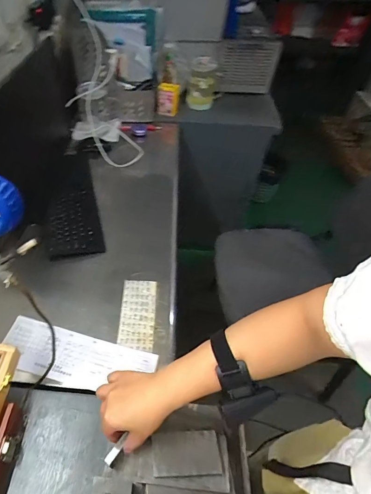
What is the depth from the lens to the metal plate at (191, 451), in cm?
43.7
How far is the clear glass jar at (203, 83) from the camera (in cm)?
131.2
